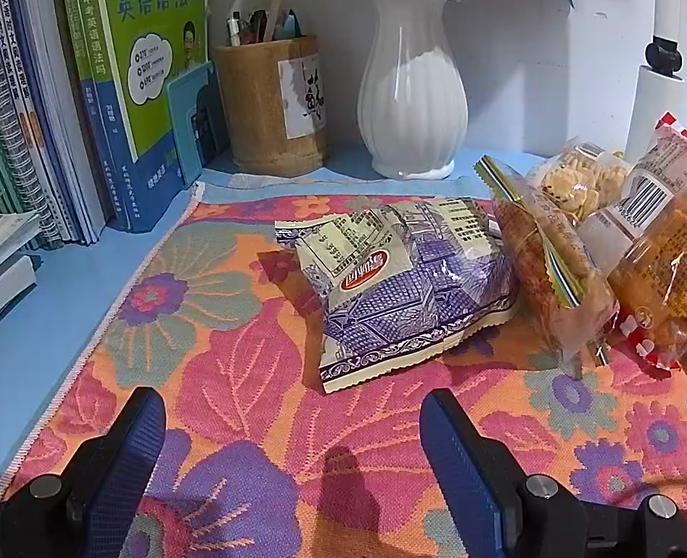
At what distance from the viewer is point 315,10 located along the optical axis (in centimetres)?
36.7

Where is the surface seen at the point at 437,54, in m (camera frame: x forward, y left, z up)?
(0.311, -0.078, 0.173)

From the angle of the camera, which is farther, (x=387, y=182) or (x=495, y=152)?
(x=495, y=152)

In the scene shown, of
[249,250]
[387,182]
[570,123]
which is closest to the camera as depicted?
[249,250]

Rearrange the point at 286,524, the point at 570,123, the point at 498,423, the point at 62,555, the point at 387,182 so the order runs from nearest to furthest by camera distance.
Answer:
the point at 62,555, the point at 286,524, the point at 498,423, the point at 387,182, the point at 570,123

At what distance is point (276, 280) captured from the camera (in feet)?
0.820

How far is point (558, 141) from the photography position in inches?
16.22

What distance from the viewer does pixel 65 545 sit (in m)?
0.056

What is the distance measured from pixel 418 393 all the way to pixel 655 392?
0.121m

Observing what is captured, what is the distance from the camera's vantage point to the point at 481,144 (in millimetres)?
432

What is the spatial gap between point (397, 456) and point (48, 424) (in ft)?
0.506

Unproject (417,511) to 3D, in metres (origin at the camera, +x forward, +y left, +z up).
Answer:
(0.141, -0.028, -0.081)

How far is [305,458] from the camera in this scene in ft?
0.522

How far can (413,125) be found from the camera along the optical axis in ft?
1.084

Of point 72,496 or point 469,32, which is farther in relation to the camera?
point 469,32

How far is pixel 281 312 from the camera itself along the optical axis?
0.747ft

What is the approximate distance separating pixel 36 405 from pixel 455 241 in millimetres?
229

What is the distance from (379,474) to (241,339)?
9.7 cm

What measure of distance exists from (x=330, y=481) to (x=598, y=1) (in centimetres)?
45.1

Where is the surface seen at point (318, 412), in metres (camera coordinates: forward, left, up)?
(0.177, 0.009, -0.055)

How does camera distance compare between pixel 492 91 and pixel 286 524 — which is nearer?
pixel 286 524

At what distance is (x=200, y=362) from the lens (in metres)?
0.200

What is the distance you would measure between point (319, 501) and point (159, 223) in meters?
0.275
